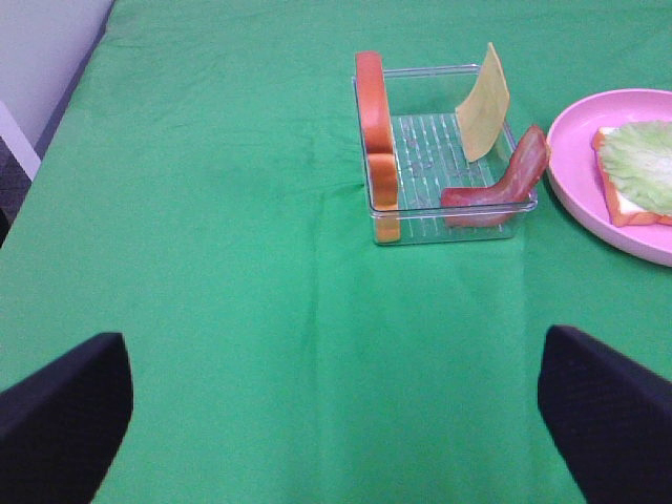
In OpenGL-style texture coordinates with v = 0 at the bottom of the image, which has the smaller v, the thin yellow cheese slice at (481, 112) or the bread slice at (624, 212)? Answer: the bread slice
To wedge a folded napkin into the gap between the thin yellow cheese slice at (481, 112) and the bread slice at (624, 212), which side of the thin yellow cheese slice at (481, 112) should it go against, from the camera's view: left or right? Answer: right
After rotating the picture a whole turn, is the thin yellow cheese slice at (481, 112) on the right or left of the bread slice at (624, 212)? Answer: left
